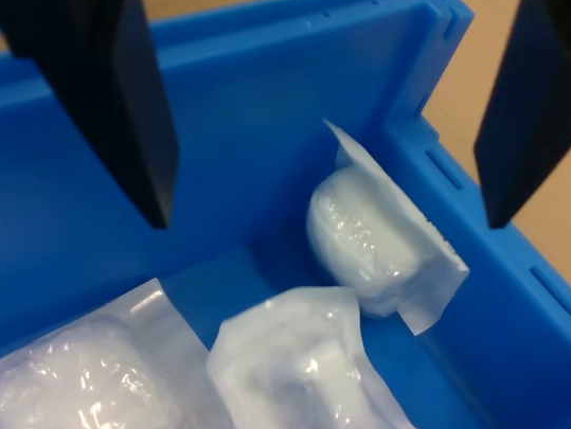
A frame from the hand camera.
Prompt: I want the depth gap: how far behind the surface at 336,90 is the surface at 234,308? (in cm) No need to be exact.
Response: 5

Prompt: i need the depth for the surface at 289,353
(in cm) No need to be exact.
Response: 23

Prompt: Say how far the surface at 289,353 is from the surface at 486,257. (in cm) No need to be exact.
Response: 8

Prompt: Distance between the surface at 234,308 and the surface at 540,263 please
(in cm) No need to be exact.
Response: 12

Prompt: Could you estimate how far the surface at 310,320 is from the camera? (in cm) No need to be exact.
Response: 24

